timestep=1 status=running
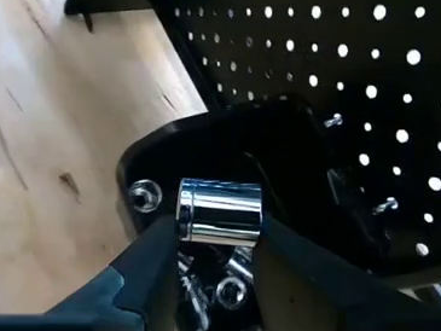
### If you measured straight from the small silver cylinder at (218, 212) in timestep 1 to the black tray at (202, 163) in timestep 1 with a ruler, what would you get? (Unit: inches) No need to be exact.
4 inches or so.

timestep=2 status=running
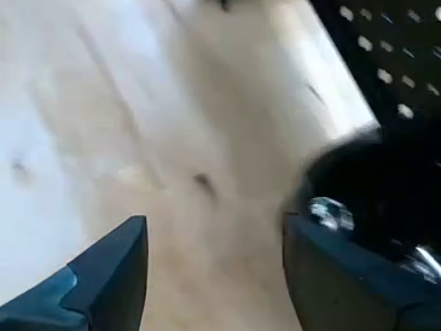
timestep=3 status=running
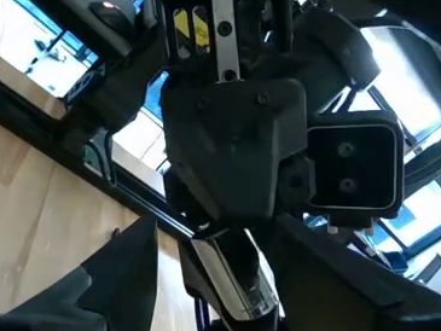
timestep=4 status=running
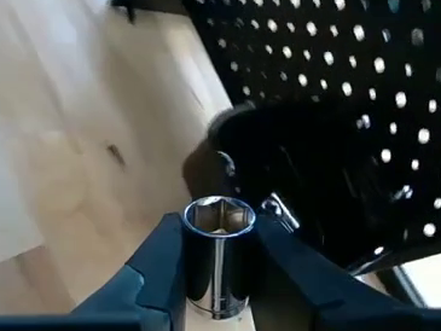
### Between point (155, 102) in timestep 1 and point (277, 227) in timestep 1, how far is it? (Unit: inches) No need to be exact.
Looks like 9 inches.

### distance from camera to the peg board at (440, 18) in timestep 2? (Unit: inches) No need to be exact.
Depth: 8 inches.

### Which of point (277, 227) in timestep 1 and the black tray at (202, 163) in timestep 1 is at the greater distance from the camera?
I think the black tray at (202, 163) in timestep 1.

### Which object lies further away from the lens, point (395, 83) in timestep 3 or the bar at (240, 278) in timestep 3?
It's point (395, 83) in timestep 3.

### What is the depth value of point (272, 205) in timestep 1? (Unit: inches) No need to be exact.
10 inches, roughly.

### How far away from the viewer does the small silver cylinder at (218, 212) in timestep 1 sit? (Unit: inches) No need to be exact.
The small silver cylinder at (218, 212) in timestep 1 sits about 4 inches away.

